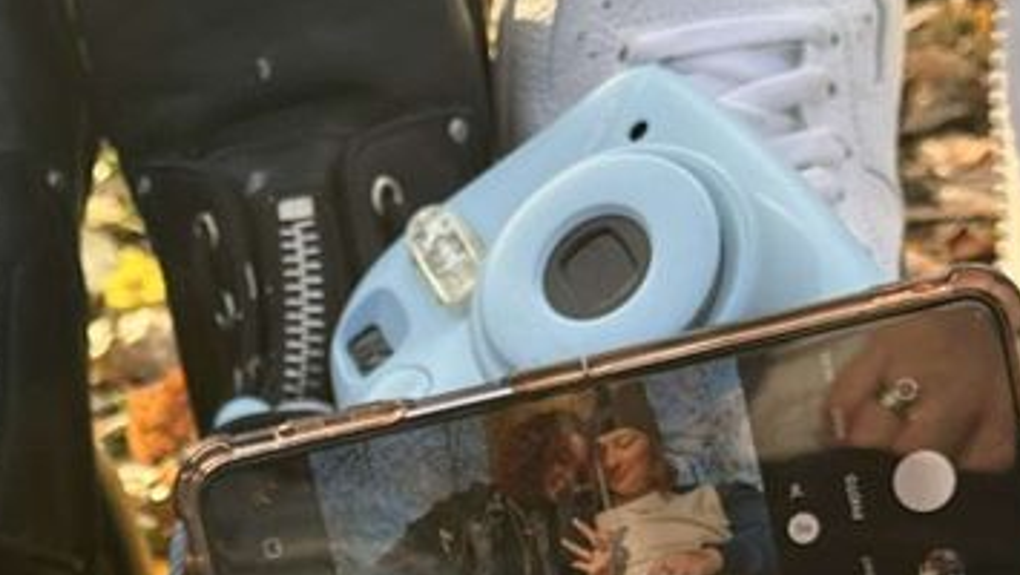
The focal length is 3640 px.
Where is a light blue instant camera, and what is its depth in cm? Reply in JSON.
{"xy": [596, 245], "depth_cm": 77.1}
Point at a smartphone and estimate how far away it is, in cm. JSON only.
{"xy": [636, 539], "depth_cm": 71.7}
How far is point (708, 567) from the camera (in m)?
0.71
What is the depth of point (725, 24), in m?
0.88
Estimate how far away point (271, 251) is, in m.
0.86
